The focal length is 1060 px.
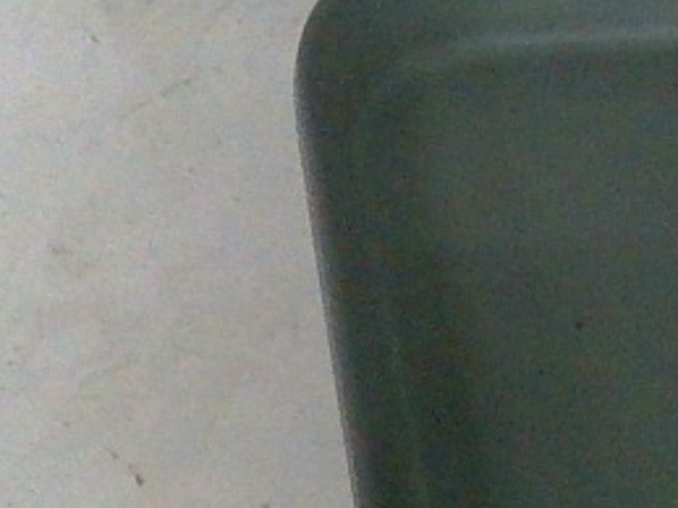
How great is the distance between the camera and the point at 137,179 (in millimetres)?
142

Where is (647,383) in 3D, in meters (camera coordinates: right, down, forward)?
(0.038, 0.016, 0.129)

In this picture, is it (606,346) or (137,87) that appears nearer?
(606,346)

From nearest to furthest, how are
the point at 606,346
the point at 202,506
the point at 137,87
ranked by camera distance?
1. the point at 202,506
2. the point at 606,346
3. the point at 137,87

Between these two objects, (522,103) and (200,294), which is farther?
(522,103)

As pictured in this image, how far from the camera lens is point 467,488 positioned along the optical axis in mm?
110

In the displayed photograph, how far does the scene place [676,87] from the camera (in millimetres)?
164

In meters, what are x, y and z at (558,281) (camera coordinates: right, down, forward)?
(0.028, 0.004, 0.140)

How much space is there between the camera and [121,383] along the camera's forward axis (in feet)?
0.397

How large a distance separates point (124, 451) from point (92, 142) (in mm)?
50

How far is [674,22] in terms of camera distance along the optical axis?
0.165m

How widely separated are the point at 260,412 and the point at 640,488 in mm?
43

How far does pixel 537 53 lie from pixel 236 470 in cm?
8.4

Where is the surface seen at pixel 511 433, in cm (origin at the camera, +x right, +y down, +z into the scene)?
(1.9, 2.0, 11.5)

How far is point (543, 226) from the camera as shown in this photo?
14.6 cm

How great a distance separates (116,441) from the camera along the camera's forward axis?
0.116 metres

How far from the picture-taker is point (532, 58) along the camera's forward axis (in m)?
0.164

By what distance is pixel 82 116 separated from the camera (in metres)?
0.151

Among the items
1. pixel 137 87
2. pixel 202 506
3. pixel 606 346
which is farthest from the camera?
pixel 137 87

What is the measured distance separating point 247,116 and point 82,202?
0.025m

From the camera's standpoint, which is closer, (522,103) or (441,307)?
(441,307)

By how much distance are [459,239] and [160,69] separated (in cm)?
4.9

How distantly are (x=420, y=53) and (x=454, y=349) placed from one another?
50 mm
